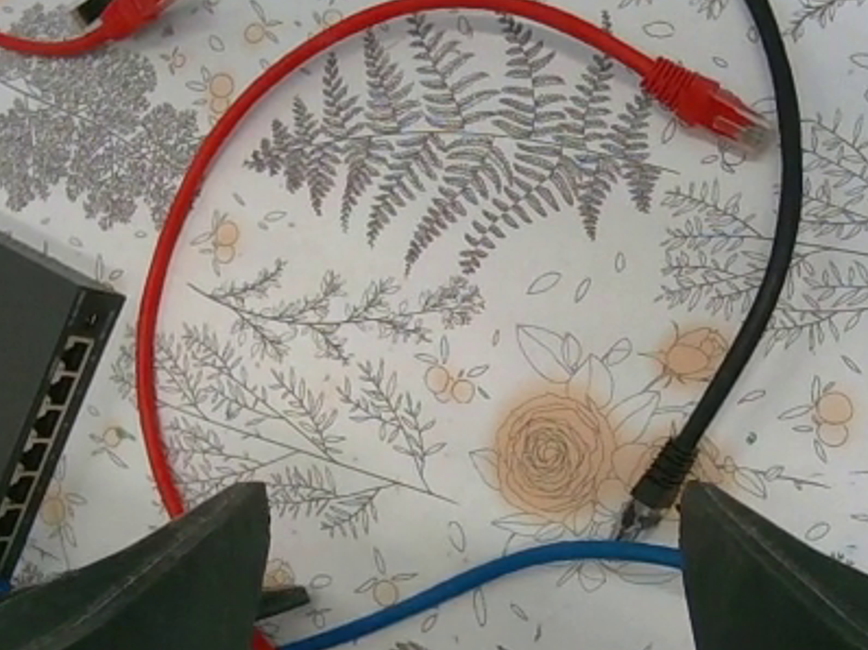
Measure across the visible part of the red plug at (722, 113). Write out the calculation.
True size: about 4.3 cm
Edges: (645, 74), (768, 136)
Apparent size = sqrt((768 - 645)^2 + (136 - 74)^2) = 138 px
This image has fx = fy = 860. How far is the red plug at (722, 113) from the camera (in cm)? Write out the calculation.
Depth = focal length * true size / apparent size = 860 * 4.3 / 138 = 26.8 cm
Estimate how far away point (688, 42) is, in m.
0.280
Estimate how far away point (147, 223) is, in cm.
34.3
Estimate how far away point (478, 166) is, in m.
0.300
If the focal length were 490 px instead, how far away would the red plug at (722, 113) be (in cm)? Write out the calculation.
Depth = focal length * true size / apparent size = 490 * 4.3 / 138 = 15.3 cm
